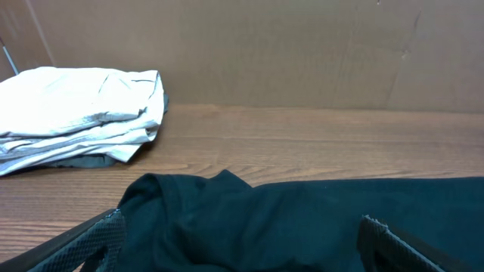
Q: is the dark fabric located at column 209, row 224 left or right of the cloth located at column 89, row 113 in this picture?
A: Right
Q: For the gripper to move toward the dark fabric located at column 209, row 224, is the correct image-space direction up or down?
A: Down
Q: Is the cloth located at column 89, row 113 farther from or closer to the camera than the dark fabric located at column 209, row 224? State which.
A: Farther
